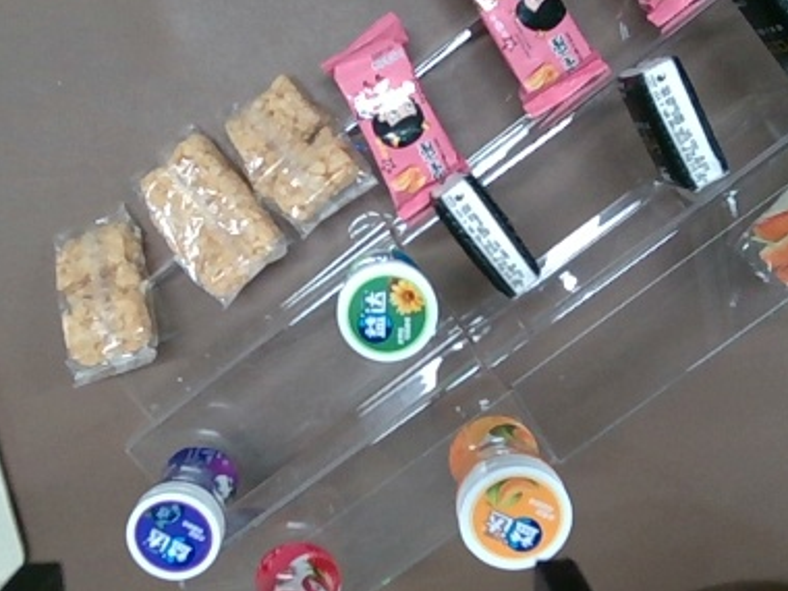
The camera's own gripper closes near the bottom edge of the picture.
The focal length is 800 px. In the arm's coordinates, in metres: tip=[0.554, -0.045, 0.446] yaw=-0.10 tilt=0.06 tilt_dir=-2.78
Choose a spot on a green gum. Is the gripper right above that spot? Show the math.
Green gum: pixel (388, 312)
Going straight down, the gripper lands at: (368, 311)
Offset right in the image ≈ 0.011 m
Offset up in the image ≈ 0.000 m
Image right, in the arm's axes = (cos(yaw), sin(yaw)) = (cos(-0.10), sin(-0.10)) = (0.995, -0.100)
Image up, in the arm's axes = (-sin(yaw), cos(yaw)) = (0.100, 0.995)
Move = offset right × image right + offset up × image up = 0.011 × (0.995, -0.100) + 0.000 × (0.100, 0.995) = (0.011, -0.001) m
Goal = tip + move = (0.554, -0.045) + (0.011, -0.001) = (0.565, -0.046) m
Length of the move = √(0.011² + (-0.001)²) = 0.011 m
Lined up (within 0.02 m)? 0.011 < 0.02, so yes
